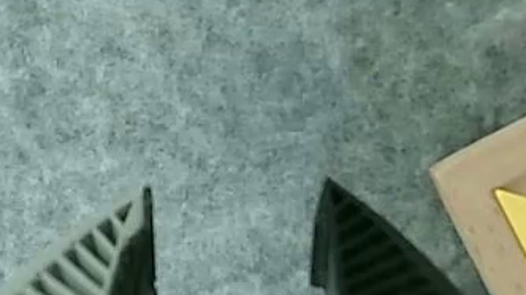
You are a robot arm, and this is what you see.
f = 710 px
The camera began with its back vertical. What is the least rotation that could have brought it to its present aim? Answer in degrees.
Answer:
85
